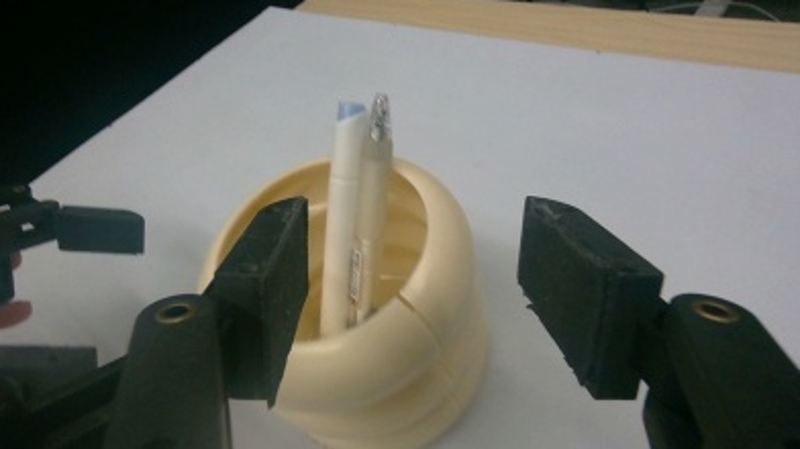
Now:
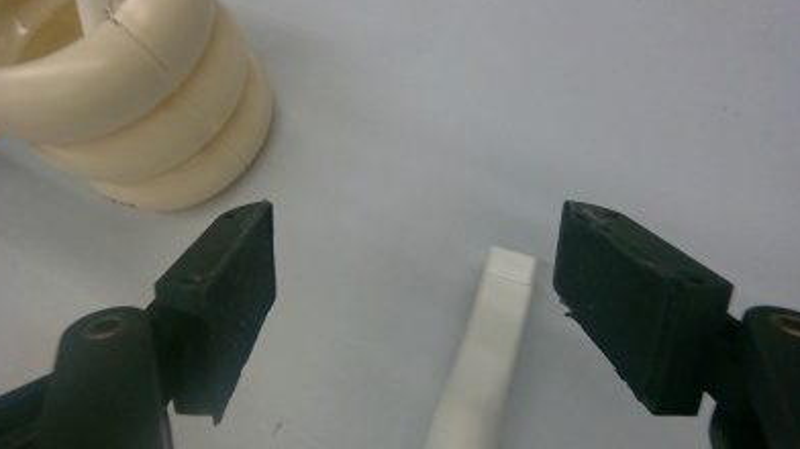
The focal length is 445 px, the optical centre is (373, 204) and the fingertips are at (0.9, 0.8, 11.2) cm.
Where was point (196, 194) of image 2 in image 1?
[417, 445]
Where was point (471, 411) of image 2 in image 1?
out of view
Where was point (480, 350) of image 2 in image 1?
out of view
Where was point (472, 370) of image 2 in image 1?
out of view
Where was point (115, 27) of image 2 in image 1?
[401, 304]
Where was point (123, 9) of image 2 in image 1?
[409, 286]
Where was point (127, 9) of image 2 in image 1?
[413, 286]
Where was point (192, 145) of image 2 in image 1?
[432, 404]
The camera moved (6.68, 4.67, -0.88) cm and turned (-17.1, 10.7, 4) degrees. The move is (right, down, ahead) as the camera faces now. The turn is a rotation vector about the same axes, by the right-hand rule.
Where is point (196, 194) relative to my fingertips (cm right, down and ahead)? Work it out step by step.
Match in image 1: (417, 445)
Lens distortion: small
Corrected for the turn = (417, 445) rotated by (17.1, -10.7, -4) degrees = (344, 292)
Disparity in x = 344 − 196 = 148 px
Pixels from centre = 344 − 373 = -29 px
Depth = (focal length × move right − pixels from centre × move ahead) ÷ disparity = (445 × 6.68 − (-29) × (-0.88)) ÷ 148 = (2972.6 − 25.52) ÷ 148 = 2947.08 ÷ 148 = 19.9 cm
Right of the camera = (x − centre x) × depth ÷ focal length = (196 − 373) × 19.9 ÷ 445 = -7.9 cm
Down from the camera = (y − centre y) × depth ÷ focal length = (194 − 204) × 19.9 ÷ 445 = -0.4 cm
Offset = (right, down, depth) − fingertips = (-7.9, -0.4, 19.9) − (0.9, 0.8, 11.2) = (-8.8, -1.2, 8.7) cm
Would the fingertips close on that exact spot? no
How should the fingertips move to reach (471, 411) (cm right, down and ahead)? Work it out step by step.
Match in image 1: out of view, so can't triangulate
Depth ≈ 14.9 cm
Right of the camera = (x − centre x) × depth ÷ focal length = (471 − 373) × 14.9 ÷ 445 = 3.3 cm
Down from the camera = (y − centre y) × depth ÷ focal length = (411 − 204) × 14.9 ÷ 445 = 6.9 cm
Offset = (right, down, depth) − fingertips = (3.3, 6.9, 14.9) − (0.9, 0.8, 11.2) = (2.4, 6.1, 3.7) cm
Would the fingertips close on that exact spot? no
